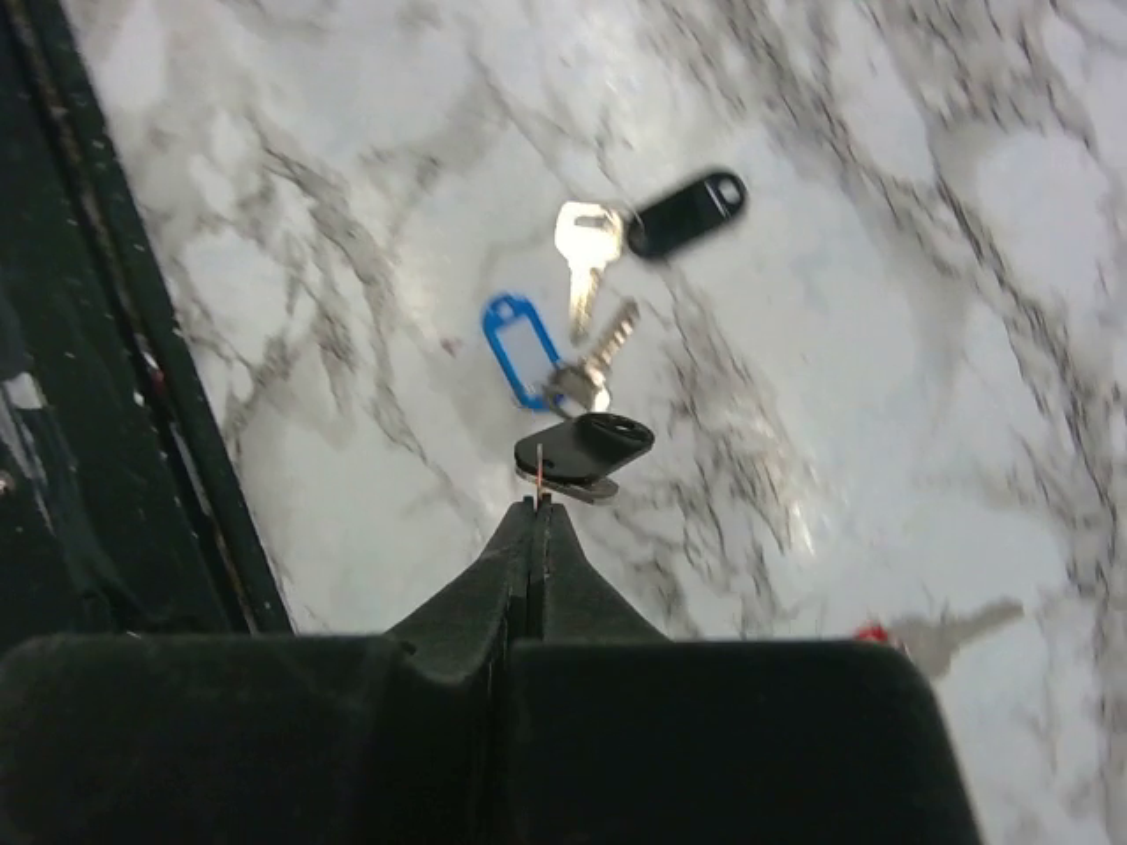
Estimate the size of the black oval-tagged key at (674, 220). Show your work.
True span ≈ 4.8 cm
Opposite edges: (629, 244), (744, 185)
Span in the image = √((744 − 629)² + (244 − 185)²) = 129 px
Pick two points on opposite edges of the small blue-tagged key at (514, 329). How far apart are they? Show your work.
True span ≈ 3.9 cm
Opposite edges: (498, 297), (542, 385)
Span in the image = √((542 − 498)² + (385 − 297)²) = 98 px
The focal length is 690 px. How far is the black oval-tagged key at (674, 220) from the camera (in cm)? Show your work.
Distance from the camera = focal length × true span ÷ span in the image = 690 × 4.8 ÷ 129 = 25.7 cm
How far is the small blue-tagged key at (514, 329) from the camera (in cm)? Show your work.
Distance from the camera = focal length × true span ÷ span in the image = 690 × 3.9 ÷ 98 = 27.5 cm
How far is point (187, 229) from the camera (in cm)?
28.7
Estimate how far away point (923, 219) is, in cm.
25.3
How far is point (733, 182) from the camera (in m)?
0.258
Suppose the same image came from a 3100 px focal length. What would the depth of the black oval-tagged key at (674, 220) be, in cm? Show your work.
Distance from the camera = focal length × true span ÷ span in the image = 3100 × 4.8 ÷ 129 = 115.3 cm
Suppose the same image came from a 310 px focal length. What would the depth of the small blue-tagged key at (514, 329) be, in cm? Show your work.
Distance from the camera = focal length × true span ÷ span in the image = 310 × 3.9 ÷ 98 = 12.3 cm
